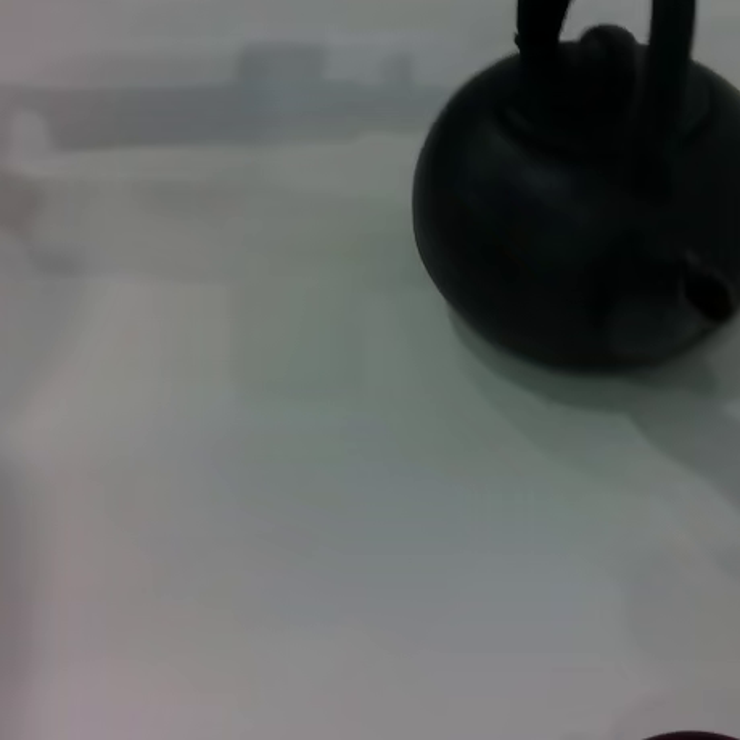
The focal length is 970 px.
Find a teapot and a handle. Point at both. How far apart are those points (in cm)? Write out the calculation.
Teapot: pixel (573, 242), depth ~ 29.4 cm
Handle: pixel (670, 32), depth ~ 27.1 cm
Difference across the image ~ 6.0 cm
Depth difference = 29.4 - 27.1 = 2.3 cm
Straight-line distance = sqrt(difference across the image**2 + depth difference**2) = sqrt(6.0**2 + 2.3**2) = 6.4 cm
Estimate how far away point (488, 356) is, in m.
0.36
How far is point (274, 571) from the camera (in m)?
0.30
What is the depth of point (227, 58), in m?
0.51
